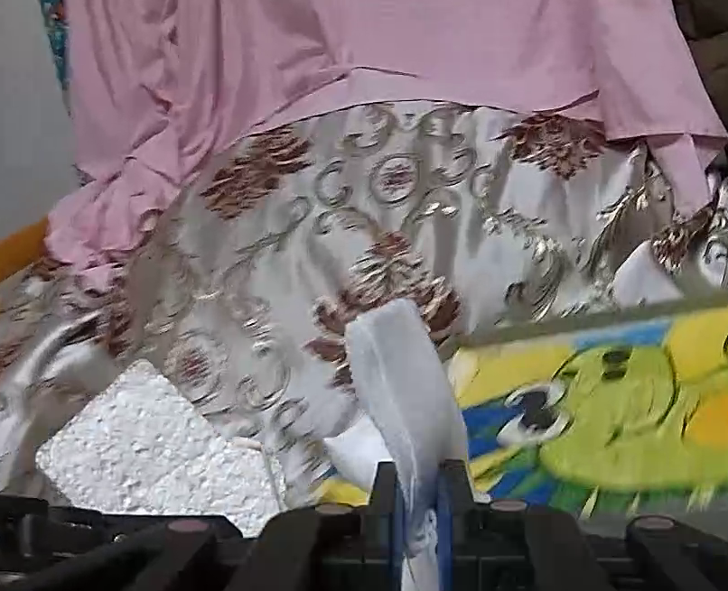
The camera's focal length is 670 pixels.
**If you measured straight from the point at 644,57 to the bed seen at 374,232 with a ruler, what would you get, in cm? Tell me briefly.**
Looks like 35.9 cm.

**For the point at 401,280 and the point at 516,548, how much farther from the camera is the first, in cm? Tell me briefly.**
Around 57.1 cm deeper.

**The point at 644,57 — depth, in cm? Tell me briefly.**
Approximately 66.3 cm.

